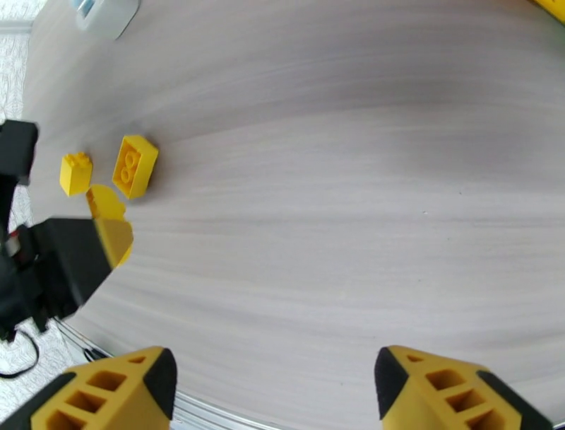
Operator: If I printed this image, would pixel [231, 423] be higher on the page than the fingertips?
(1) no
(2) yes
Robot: (1)
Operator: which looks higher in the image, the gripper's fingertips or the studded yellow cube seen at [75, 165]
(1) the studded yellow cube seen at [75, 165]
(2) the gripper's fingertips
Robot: (1)
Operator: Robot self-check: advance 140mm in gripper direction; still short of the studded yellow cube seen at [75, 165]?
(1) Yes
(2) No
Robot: (1)
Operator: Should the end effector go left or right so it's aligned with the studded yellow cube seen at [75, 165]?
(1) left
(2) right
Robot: (1)
